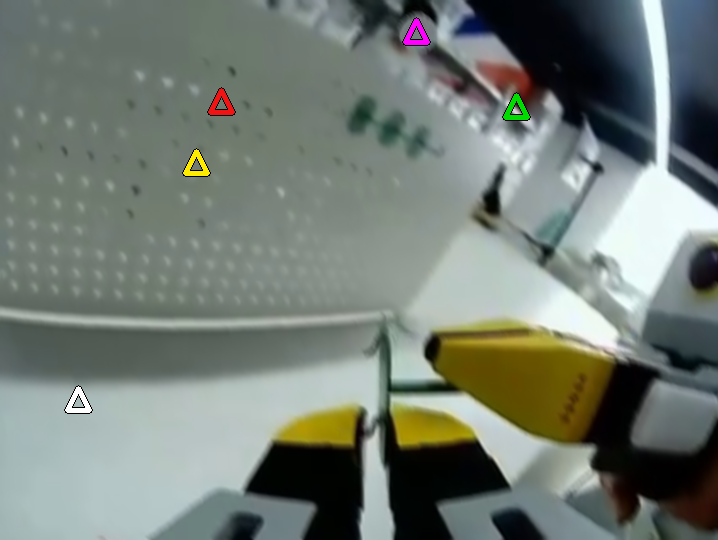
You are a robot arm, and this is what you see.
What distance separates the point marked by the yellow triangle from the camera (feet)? Roughly 1.0 ft.
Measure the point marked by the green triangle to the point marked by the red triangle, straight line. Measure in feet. 16.0 ft
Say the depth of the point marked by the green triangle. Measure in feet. Around 13.5 ft.
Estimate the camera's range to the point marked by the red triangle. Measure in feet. About 0.9 ft from the camera.
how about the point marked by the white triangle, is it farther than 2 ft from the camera no
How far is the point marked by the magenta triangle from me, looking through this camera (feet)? The depth is 7.5 ft.
